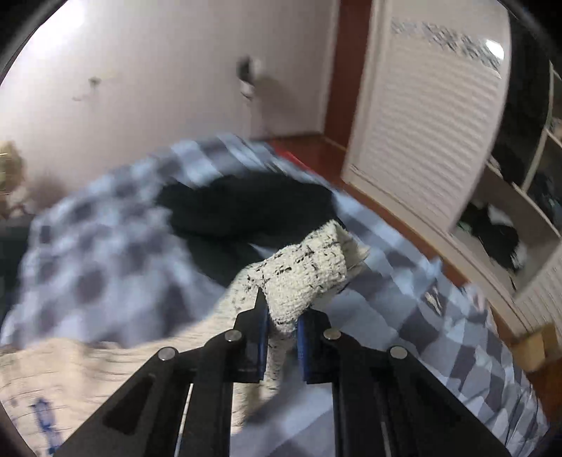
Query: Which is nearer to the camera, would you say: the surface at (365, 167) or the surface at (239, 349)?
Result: the surface at (239, 349)
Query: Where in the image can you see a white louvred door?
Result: (421, 116)
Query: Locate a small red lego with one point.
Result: not in this picture
